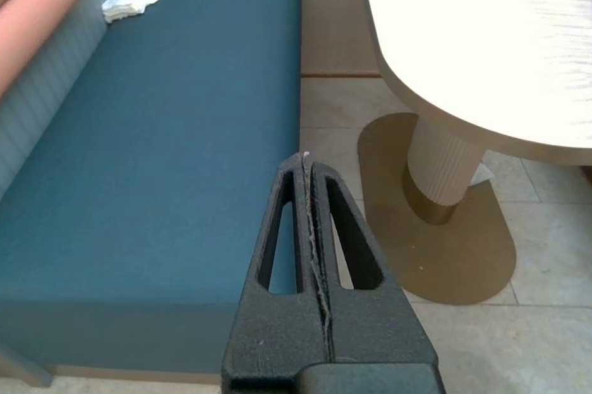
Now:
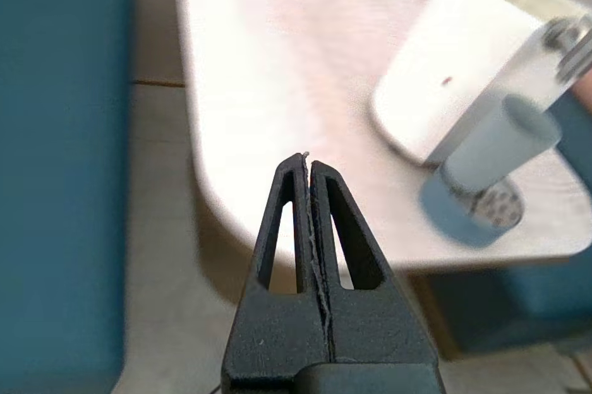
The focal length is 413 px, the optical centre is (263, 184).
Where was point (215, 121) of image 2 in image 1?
[397, 17]
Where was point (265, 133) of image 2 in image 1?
[459, 25]
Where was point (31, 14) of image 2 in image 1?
[213, 6]
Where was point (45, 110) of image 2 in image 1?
[223, 77]
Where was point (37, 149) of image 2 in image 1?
[216, 107]
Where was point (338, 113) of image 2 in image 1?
[558, 4]
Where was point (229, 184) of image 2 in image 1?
[419, 68]
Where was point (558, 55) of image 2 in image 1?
out of view
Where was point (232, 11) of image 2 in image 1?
out of view
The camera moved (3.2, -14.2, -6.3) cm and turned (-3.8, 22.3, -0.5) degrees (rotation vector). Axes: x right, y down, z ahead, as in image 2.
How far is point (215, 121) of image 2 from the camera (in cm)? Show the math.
Same point in image 1: (397, 17)
Lens distortion: small
Without the rotation = (397, 17) rotated by (3.8, -22.3, 0.5) degrees = (235, -7)
Parallax in y = -7 − 121 = -128 px
Pixels from centre = -7 − 184 = -191 px
Depth = (focal length × move down − pixels from centre × move ahead) ÷ parallax = (413 × (-14.2) − (-191) × (-6.3)) ÷ (-128) = (-5864.6 − 1203.3) ÷ (-128) = -7067.9 ÷ (-128) = 55.2 cm
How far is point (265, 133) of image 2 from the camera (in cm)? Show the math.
Same point in image 1: (459, 25)
Lens distortion: small
Without the rotation = (459, 25) rotated by (3.8, -22.3, 0.5) degrees = (289, 11)
Parallax in y = 11 − 133 = -122 px
Pixels from centre = 11 − 184 = -173 px
Depth = (focal length × move down − pixels from centre × move ahead) ÷ parallax = (413 × (-14.2) − (-173) × (-6.3)) ÷ (-122) = (-5864.6 − 1089.9) ÷ (-122) = -6954.5 ÷ (-122) = 57.0 cm
